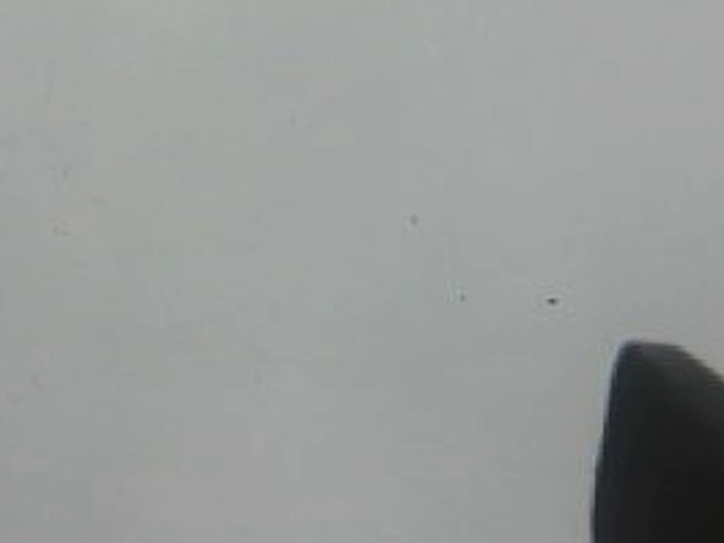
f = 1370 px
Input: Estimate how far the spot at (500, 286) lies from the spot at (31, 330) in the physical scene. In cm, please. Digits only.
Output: 13.9
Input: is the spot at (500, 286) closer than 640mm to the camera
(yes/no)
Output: Yes
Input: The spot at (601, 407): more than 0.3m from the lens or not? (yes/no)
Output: Yes
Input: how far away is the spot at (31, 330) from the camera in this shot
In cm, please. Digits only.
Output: 40.1
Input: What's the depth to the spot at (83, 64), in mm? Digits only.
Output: 456
